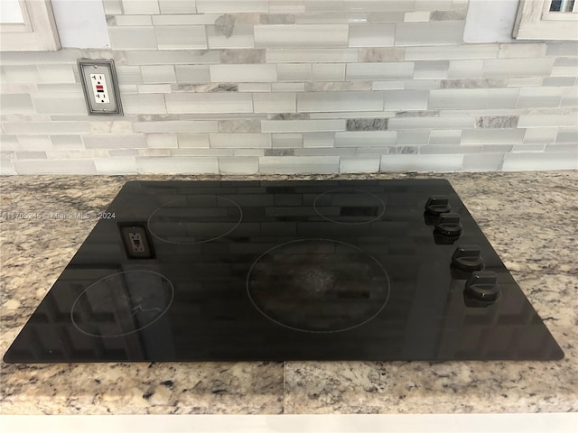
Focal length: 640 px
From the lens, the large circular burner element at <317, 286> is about 104.0cm away.
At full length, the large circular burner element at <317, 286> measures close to 23.0cm.
